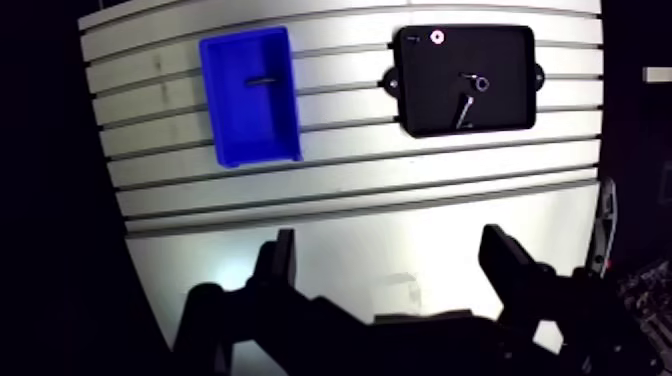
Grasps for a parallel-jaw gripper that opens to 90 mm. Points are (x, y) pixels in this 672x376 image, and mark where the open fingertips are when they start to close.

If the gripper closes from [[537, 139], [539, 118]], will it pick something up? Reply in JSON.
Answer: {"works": false, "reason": "misses"}

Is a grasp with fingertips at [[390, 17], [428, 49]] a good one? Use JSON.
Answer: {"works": true}

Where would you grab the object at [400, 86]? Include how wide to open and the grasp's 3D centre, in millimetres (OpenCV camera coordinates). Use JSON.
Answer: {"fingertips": [[475, 146], [483, 110]], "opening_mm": 53, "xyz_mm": [224, -90, 507]}

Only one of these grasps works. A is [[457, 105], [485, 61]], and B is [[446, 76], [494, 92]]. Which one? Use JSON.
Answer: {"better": "B", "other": "slips"}

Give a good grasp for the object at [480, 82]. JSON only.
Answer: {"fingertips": [[471, 93], [482, 73]]}

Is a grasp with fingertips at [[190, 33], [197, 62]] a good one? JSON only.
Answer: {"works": false, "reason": "slips"}

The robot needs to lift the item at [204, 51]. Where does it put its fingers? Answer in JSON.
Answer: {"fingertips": [[268, 98], [306, 93]]}

